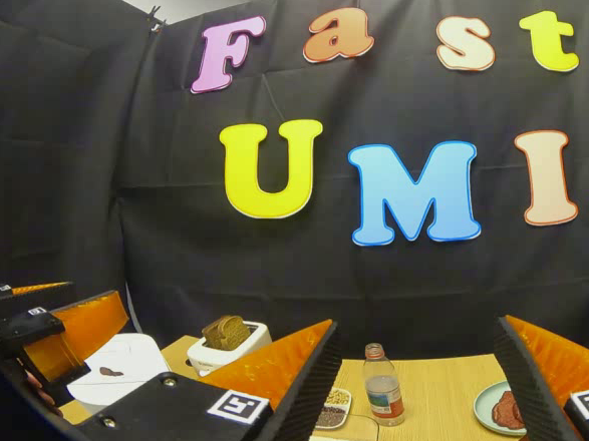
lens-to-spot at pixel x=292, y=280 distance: 95.4 centimeters
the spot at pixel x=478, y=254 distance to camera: 75.7 centimeters
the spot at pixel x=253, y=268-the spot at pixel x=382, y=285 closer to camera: the spot at pixel x=382, y=285
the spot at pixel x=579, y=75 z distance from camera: 61.9 centimeters
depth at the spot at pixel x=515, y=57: 71.0 centimeters
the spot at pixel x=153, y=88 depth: 105.7 centimeters
